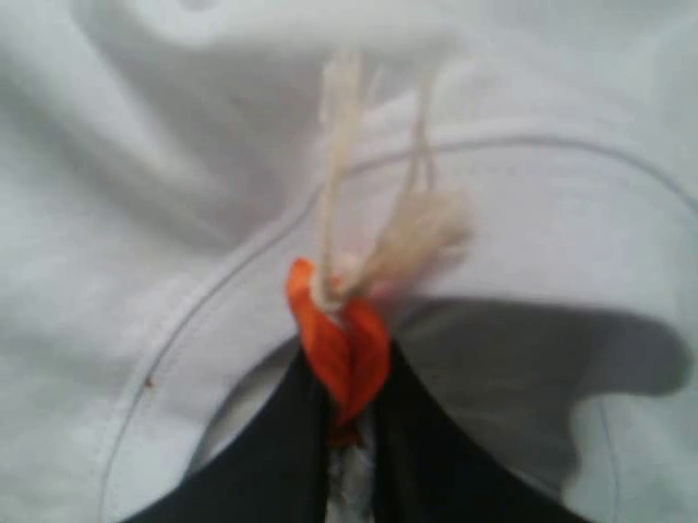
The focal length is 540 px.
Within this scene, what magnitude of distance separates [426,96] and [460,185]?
0.057ft

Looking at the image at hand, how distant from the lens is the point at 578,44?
0.096 metres

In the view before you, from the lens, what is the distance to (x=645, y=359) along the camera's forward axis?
11.1cm

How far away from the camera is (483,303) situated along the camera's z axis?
10.5 centimetres

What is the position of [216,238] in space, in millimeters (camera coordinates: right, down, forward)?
(-25, 0, 105)

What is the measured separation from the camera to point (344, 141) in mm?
98

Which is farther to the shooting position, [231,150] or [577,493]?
[577,493]

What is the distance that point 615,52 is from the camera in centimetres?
9.7

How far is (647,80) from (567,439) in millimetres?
76

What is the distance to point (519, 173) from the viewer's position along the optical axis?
0.327 feet

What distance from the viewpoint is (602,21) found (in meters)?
0.095

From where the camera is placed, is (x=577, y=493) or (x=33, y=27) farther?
(x=577, y=493)

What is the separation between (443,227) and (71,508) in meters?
0.104

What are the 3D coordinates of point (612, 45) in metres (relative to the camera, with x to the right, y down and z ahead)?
(0.047, -0.034, 0.097)

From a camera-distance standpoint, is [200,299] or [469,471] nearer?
[469,471]

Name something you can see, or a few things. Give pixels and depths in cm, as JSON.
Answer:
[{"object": "orange neck tag", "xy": [343, 343], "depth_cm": 9.9}]

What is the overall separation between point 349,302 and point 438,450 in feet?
0.110

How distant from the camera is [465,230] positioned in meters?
0.101
